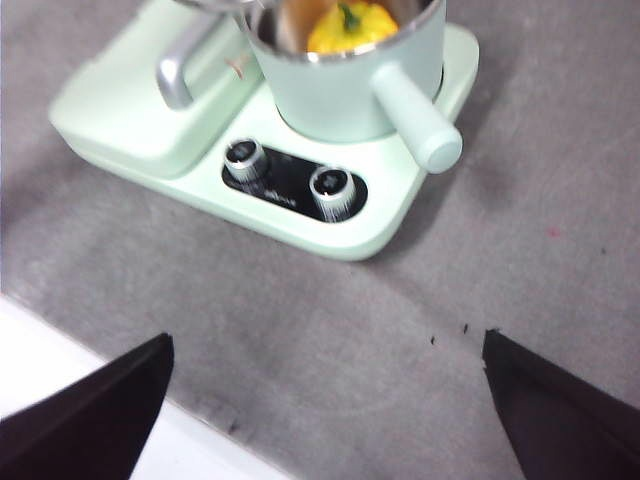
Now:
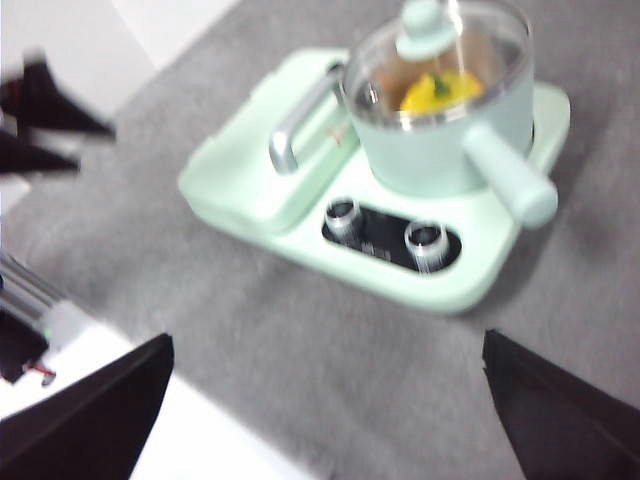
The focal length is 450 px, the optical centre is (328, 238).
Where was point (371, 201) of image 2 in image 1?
[275, 144]
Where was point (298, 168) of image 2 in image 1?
[193, 102]
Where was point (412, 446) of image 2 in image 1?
[314, 391]
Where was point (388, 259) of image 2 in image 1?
[293, 206]
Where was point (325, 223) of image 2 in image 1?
[225, 166]
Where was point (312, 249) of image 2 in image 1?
[212, 194]
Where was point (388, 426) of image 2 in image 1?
[291, 374]
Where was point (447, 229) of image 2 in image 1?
[353, 176]
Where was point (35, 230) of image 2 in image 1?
out of view
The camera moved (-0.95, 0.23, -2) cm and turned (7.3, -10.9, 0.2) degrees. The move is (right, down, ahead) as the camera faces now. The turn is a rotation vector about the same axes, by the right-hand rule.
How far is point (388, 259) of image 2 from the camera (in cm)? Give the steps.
Same point in image 1: (293, 206)
Lens distortion: small
With the camera's turn undone = (293, 206) rotated by (-7.3, 10.9, -0.2) degrees = (379, 264)
Disparity in x = 379 - 388 = -9 px, too small to triangulate
Depth by eye ~ 37.6 cm
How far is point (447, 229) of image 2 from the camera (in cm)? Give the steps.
Same point in image 1: (353, 176)
Lens distortion: small
With the camera's turn undone = (353, 176) rotated by (-7.3, 10.9, -0.2) degrees = (440, 233)
Disparity in x = 440 - 447 = -7 px, too small to triangulate
Depth by eye ~ 37.5 cm
